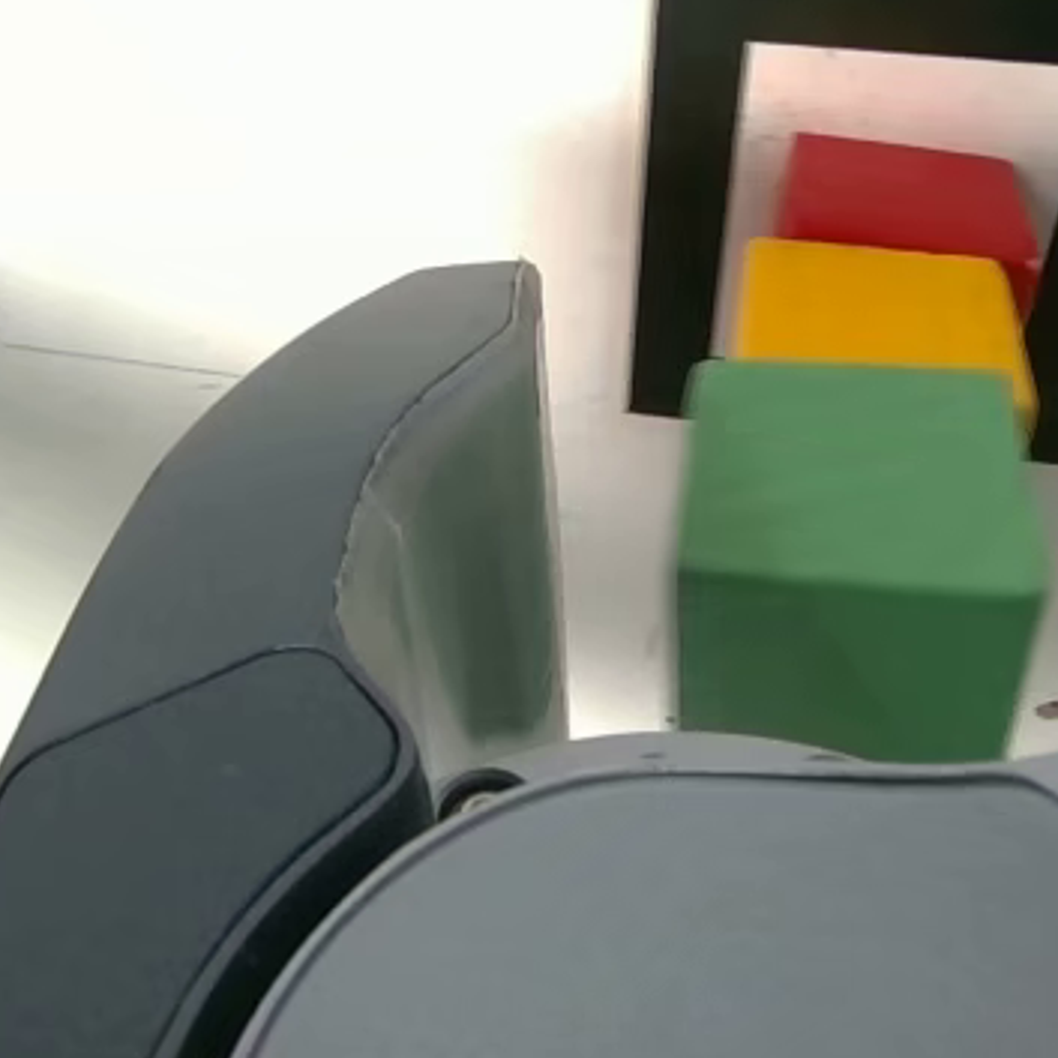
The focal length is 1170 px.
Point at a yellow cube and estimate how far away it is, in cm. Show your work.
Pixel: (816, 304)
Opposite edges: (743, 278), (1022, 350)
Size in the image = sqrt((1022 - 743)**2 + (350 - 278)**2) = 288 px
Real size ~ 4.3 cm
Distance from the camera = focal length * real size / size in the image = 1170 * 4.3 / 288 = 17.5 cm
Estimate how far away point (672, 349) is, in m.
0.26
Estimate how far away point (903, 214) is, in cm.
20.0
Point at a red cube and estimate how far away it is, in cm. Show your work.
Pixel: (855, 193)
Opposite edges: (786, 165), (1038, 246)
Size in the image = sqrt((1038 - 786)**2 + (246 - 165)**2) = 265 px
Real size ~ 4.6 cm
Distance from the camera = focal length * real size / size in the image = 1170 * 4.6 / 265 = 20.3 cm
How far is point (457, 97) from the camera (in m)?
0.23
